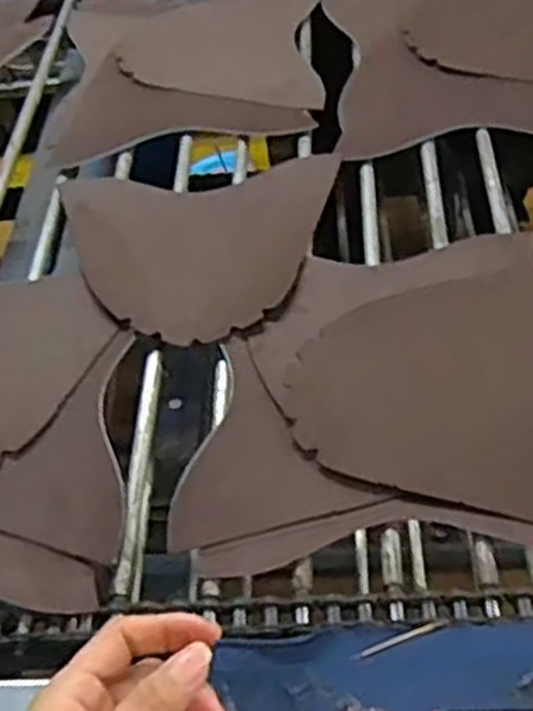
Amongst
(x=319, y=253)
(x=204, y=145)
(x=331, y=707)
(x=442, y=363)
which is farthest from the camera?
(x=204, y=145)

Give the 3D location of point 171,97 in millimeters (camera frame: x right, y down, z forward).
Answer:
(-96, -263, 909)

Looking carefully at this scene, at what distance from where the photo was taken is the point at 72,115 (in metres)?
0.904

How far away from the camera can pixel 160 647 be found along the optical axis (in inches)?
14.83

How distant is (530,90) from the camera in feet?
2.854

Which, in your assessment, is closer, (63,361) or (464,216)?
(63,361)

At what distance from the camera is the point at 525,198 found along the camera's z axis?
76.1 cm

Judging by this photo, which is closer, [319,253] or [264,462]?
[264,462]

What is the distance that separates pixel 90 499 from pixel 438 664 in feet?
0.829

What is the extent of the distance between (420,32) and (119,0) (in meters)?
0.372

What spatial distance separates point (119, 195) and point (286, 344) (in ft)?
0.823

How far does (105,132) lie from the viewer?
0.885 metres

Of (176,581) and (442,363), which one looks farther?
(442,363)

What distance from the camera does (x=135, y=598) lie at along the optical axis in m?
0.548

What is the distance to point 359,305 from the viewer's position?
0.689 meters

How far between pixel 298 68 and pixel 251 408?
442mm

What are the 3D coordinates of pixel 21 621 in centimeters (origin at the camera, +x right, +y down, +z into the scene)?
(-15.2, 16.5, 55.0)

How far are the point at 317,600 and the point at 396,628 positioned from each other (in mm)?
57

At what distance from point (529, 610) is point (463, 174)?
0.412 meters

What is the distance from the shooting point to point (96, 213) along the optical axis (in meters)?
0.799

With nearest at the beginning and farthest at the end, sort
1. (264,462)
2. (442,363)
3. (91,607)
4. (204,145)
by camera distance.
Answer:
1. (91,607)
2. (264,462)
3. (442,363)
4. (204,145)

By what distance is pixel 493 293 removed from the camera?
691 mm

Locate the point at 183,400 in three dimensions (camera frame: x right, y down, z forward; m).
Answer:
(-0.060, 0.033, 0.642)
